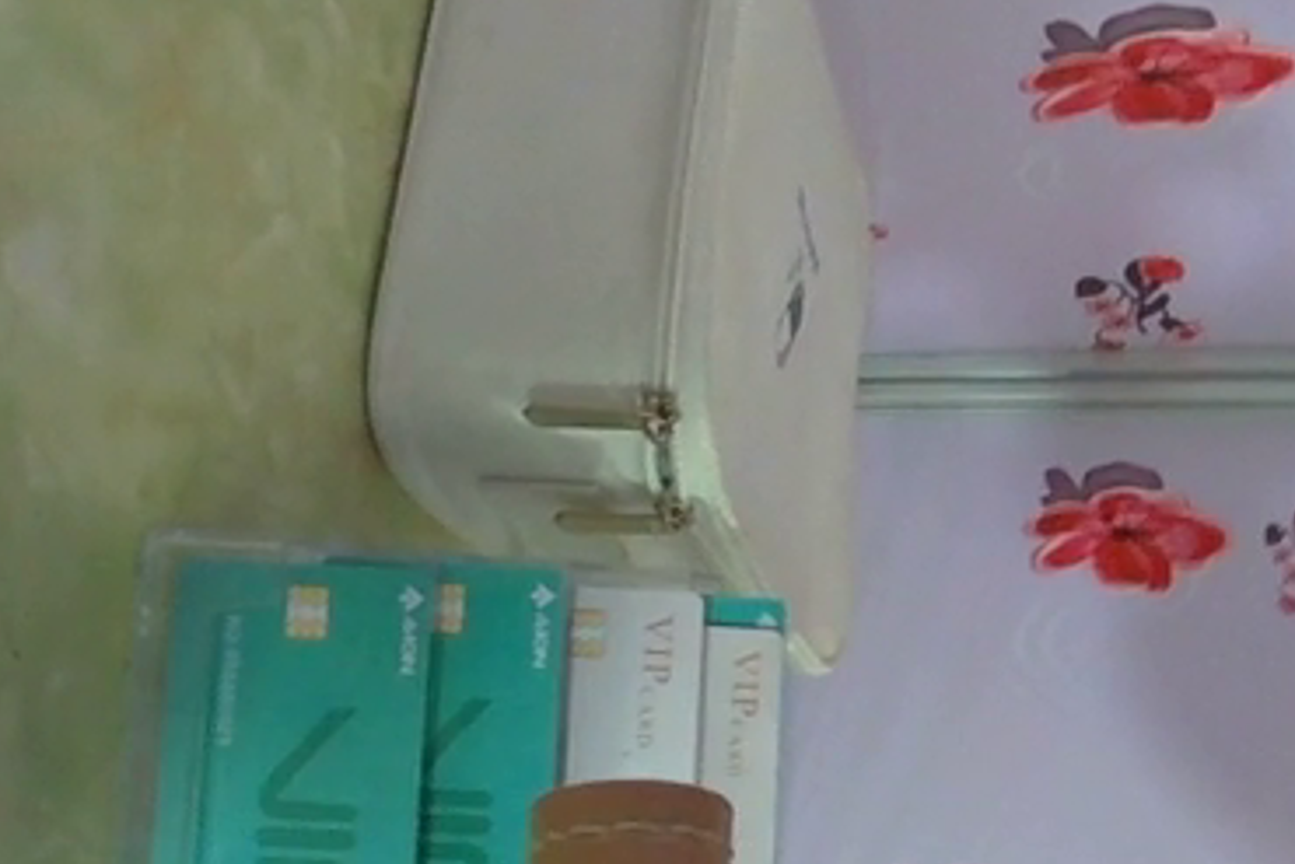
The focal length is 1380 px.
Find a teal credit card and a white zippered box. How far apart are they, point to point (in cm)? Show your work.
Teal credit card: at (295, 659), depth ≈ 29.0 cm
White zippered box: at (628, 257), depth ≈ 35.2 cm
Difference in the image plane ≈ 11.9 cm
Depth difference = 35.2 - 29.0 = 6.2 cm
Straight-line distance = √(difference in the image plane² + depth difference²) = √(11.9² + 6.2²) = 13.4 cm
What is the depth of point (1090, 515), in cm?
87.5
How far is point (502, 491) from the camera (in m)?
0.378
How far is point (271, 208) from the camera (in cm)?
32.8
